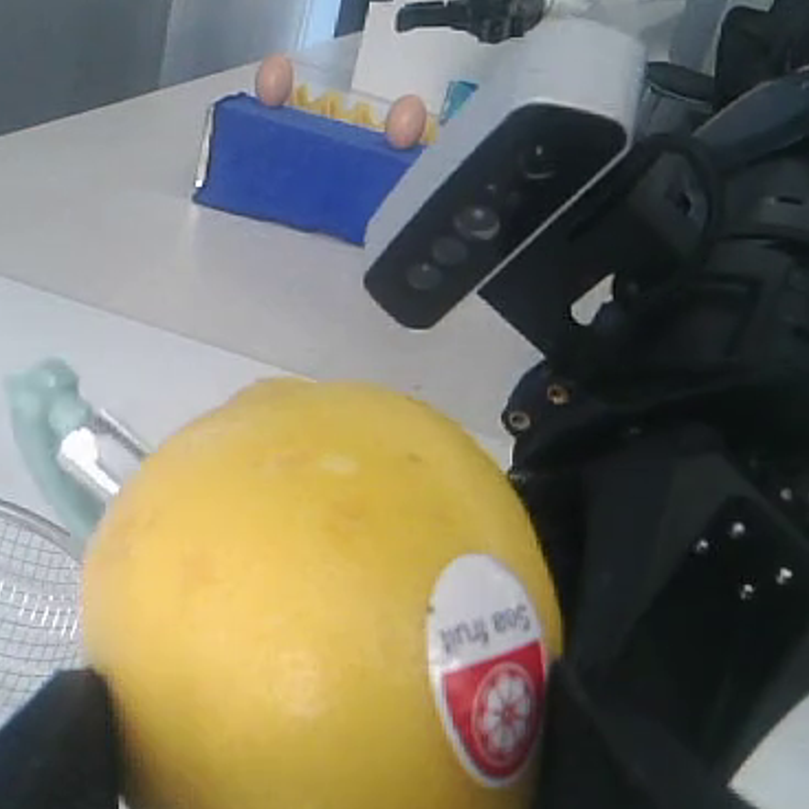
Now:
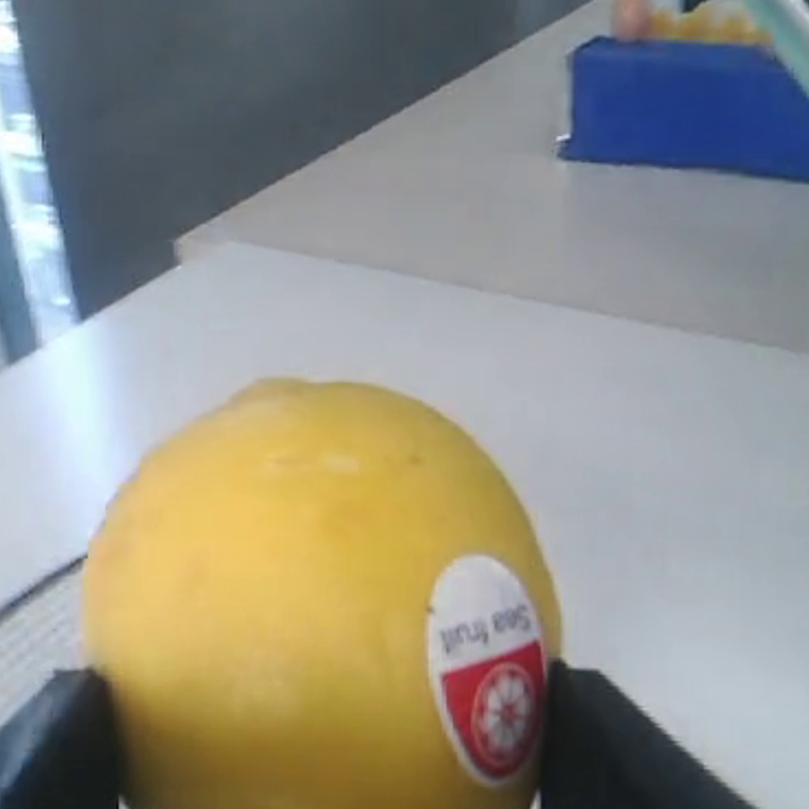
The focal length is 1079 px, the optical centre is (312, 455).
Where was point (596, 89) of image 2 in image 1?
[235, 142]
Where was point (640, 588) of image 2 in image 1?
hidden
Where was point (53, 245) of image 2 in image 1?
out of view
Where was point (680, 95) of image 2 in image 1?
[309, 162]
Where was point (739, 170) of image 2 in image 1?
[355, 243]
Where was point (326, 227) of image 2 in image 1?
out of view
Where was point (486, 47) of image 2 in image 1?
[127, 91]
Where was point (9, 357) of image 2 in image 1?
out of view
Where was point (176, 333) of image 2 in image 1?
out of view
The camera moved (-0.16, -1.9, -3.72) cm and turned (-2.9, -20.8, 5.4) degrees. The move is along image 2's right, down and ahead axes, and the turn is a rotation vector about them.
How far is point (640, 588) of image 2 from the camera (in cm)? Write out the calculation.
Same point in image 1: hidden, so can't triangulate
Depth by eye ~ 53.5 cm
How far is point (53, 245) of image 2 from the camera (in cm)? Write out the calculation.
Same point in image 1: out of view, so can't triangulate
Depth by eye ~ 123.2 cm
